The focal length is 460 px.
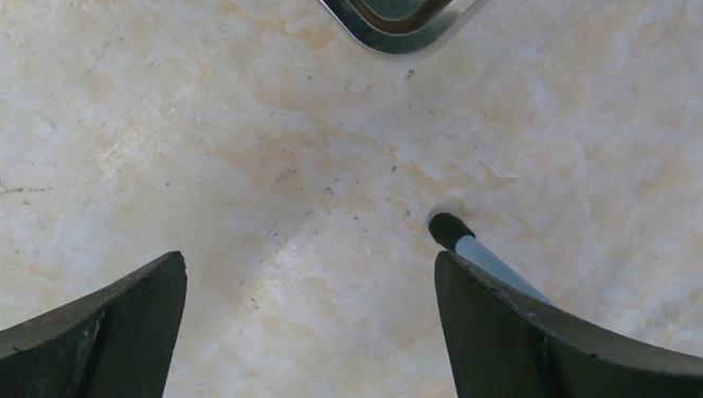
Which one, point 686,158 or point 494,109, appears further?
point 686,158

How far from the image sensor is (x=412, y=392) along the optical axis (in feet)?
1.04

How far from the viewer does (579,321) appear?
3.60 inches

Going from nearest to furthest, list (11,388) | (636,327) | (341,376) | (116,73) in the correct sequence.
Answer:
(11,388) < (116,73) < (341,376) < (636,327)

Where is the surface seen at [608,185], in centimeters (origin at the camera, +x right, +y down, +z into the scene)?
(16.9, -0.9, 31.3)

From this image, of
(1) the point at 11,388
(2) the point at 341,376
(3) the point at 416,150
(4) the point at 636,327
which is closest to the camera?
(1) the point at 11,388

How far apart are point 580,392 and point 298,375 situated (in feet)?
0.83

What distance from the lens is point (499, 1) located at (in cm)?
27.6

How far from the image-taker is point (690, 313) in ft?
1.13

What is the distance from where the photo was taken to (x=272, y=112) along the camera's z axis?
0.26m

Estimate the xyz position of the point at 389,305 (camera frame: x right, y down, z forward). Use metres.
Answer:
(0.024, 0.069, 0.301)

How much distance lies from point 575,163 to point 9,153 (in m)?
0.34

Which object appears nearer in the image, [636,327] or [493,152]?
[493,152]

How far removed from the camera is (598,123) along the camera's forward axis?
303mm

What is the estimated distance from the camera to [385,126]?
0.28 meters

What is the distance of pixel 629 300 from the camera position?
1.096ft

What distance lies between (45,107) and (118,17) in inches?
2.51

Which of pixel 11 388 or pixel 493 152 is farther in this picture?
pixel 493 152

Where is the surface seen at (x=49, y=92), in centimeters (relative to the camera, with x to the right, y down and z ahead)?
(-16.5, -5.8, 23.9)

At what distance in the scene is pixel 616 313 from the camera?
334 mm

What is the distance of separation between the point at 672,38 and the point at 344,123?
0.22m

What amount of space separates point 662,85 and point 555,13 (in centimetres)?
9.0

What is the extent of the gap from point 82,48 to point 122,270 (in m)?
0.13
